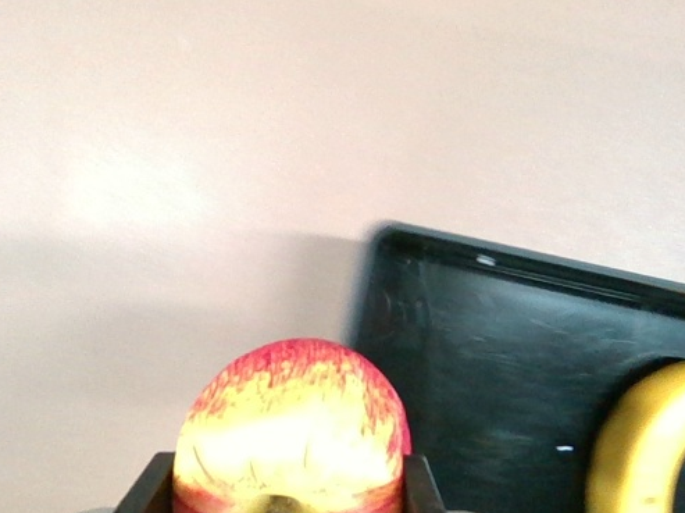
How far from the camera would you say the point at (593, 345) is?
13.9 in.
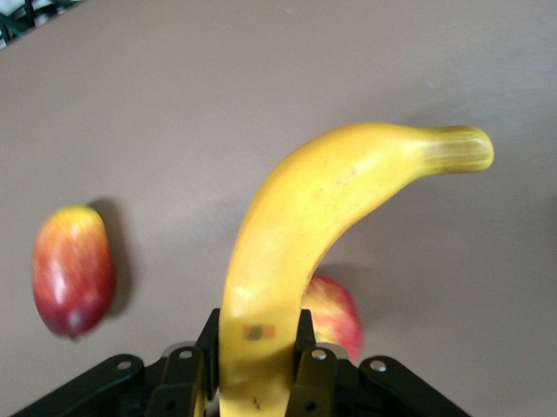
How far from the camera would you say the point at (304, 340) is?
5.2 in.
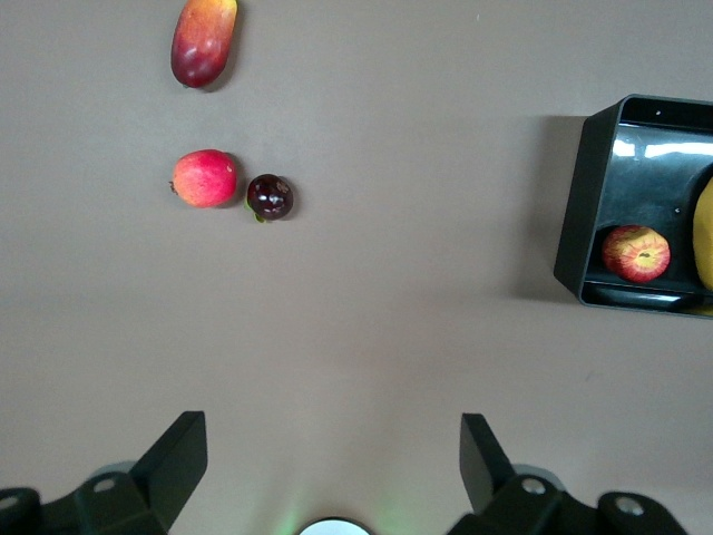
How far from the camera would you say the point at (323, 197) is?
23.5 in.
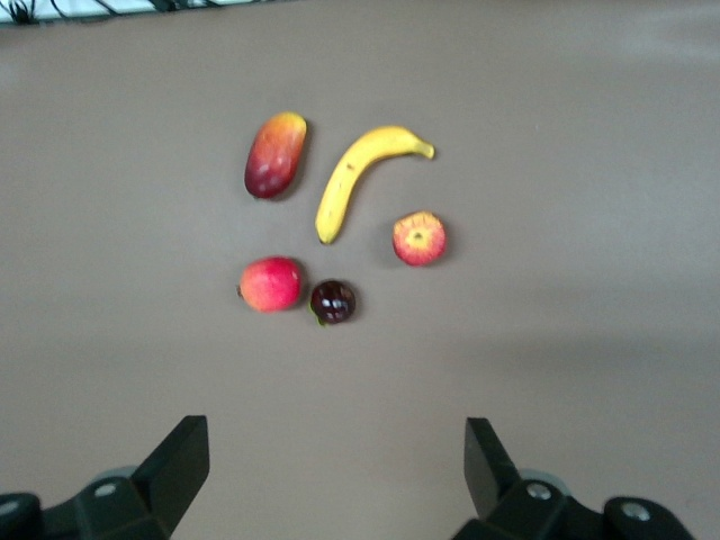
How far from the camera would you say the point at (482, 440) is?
5.1 in.
